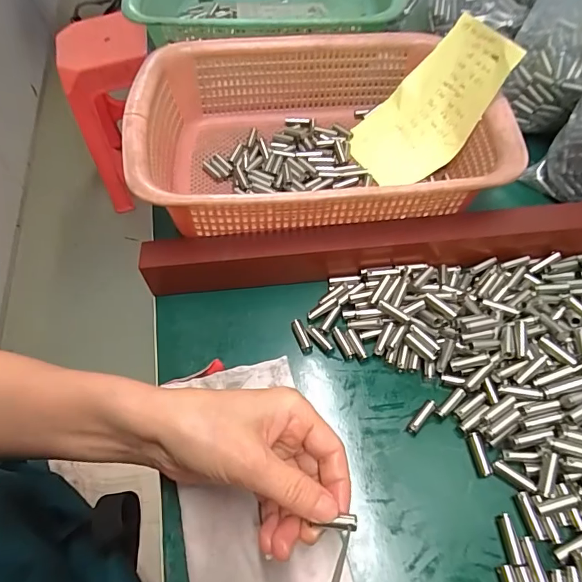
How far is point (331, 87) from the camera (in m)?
0.335
